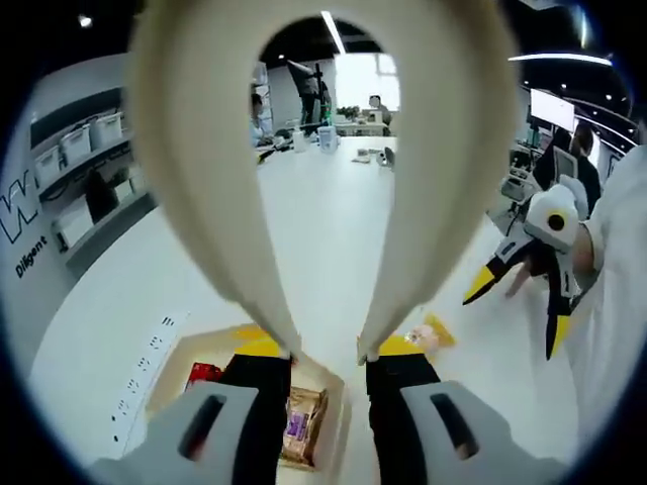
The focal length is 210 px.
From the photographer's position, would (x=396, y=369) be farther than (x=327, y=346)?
No

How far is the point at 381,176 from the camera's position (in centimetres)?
66.1

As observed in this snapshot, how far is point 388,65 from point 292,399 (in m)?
5.213

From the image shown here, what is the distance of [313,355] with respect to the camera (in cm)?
20.8

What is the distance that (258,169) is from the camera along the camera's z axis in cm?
89.4

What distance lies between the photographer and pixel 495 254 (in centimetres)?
20.1

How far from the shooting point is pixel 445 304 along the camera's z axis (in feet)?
0.792

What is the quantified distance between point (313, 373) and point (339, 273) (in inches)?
6.46

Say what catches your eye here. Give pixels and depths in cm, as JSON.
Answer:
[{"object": "red packet", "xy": [202, 374], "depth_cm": 16.1}, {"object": "shallow cream container", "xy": [177, 355], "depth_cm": 16.7}, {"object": "brown snack packet", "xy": [300, 424], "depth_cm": 12.6}]

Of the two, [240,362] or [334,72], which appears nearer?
[240,362]

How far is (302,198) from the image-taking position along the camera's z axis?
1.817ft

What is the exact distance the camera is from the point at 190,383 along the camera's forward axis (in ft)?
0.492

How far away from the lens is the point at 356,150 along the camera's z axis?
105.1 centimetres

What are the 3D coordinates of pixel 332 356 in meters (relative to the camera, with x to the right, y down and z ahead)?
(0.004, 0.122, 0.206)

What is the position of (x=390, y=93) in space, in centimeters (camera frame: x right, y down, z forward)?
(133.8, -319.7, 362.2)

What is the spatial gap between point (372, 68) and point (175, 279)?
16.734 ft

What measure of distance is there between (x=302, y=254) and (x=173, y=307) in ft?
0.790

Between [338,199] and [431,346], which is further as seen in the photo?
[338,199]
